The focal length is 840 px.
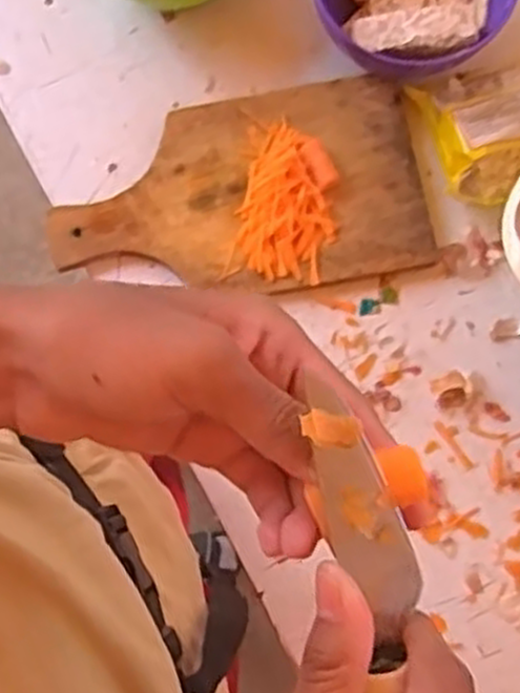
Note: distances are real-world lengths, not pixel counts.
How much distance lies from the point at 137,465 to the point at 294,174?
27.3 cm

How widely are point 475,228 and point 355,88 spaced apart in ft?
0.486

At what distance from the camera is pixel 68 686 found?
1.103 ft

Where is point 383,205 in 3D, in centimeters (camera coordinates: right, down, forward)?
(9.6, -11.1, 67.4)

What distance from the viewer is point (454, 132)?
0.657 metres

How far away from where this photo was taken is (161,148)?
678mm

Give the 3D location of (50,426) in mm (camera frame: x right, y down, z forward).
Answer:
(-70, 27, 275)

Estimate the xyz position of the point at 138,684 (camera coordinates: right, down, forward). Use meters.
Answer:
(-0.056, 0.153, 0.375)

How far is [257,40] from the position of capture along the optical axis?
71.3 cm

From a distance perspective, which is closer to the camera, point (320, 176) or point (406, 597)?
point (406, 597)

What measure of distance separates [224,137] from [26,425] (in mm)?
453

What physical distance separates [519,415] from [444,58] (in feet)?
0.908

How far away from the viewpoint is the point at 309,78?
699 mm

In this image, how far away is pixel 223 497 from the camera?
2.162ft

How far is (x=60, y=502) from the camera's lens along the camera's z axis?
405mm

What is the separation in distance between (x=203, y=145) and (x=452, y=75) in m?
0.204

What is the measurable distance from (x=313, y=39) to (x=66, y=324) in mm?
535

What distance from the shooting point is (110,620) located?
0.382m

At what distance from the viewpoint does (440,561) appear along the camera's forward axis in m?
0.638

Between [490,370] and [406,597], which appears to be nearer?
[406,597]

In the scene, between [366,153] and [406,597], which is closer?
[406,597]
